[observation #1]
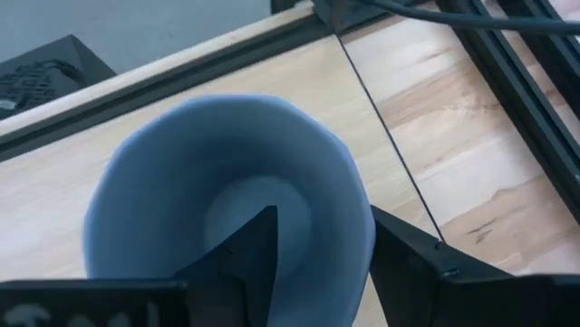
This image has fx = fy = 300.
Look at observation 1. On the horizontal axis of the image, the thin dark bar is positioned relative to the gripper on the right.
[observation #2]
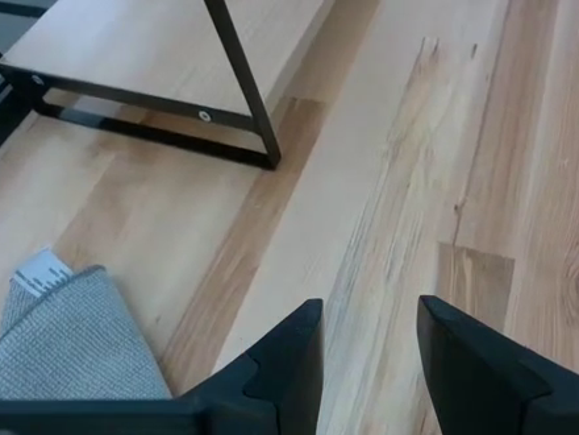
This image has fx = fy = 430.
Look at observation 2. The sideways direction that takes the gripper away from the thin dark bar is right.
